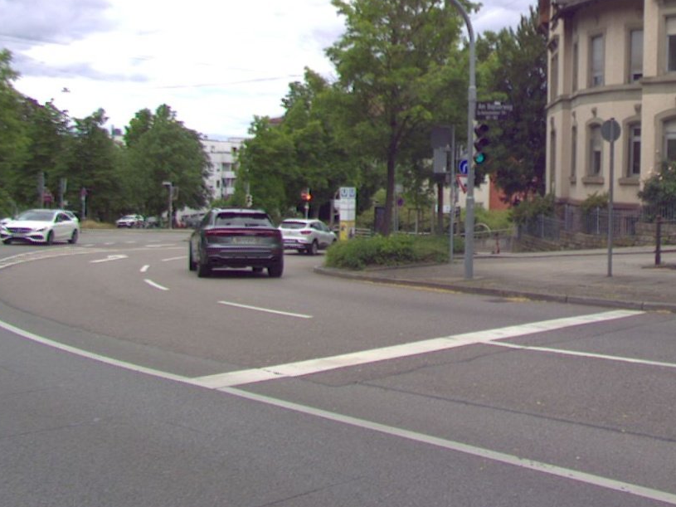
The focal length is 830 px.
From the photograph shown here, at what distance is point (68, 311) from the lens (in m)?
14.2

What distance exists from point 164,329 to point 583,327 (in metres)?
5.46

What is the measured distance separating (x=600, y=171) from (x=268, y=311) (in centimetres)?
2203

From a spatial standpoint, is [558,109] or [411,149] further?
[558,109]

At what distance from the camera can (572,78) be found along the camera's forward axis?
114 ft

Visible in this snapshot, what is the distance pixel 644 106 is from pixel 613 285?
18224mm

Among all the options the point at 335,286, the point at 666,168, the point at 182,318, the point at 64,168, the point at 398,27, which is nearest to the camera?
the point at 182,318

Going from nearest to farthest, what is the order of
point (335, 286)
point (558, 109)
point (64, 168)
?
point (335, 286) < point (558, 109) < point (64, 168)

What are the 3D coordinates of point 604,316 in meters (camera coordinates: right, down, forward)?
(3.70, 0.88, 11.15)

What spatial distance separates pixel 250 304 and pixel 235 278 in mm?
7356

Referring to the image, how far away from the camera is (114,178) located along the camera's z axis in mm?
68814

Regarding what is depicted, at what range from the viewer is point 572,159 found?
35.0m

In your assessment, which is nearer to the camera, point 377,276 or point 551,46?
point 377,276

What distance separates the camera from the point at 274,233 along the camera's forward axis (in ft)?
66.5

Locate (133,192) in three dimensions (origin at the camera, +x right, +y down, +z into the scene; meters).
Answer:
(-16.55, -5.12, 73.71)

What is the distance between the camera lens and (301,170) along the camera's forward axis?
75361 mm

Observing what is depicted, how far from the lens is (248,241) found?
20125 mm

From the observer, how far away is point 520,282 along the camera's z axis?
15.5 metres

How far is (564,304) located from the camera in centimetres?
1286

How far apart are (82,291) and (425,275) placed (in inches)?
278

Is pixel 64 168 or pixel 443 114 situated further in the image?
pixel 64 168

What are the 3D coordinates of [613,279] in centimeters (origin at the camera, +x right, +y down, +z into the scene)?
(509, 50, 1480)

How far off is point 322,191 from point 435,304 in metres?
63.5
